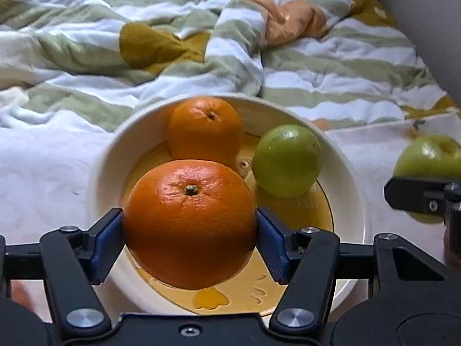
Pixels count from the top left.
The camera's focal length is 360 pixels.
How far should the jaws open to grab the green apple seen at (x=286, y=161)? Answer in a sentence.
My estimate is 5.2 cm.
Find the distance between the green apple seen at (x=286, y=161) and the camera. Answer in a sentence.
It's about 24.3 cm away.
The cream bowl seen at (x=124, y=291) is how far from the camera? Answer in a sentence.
The depth is 18.3 cm.
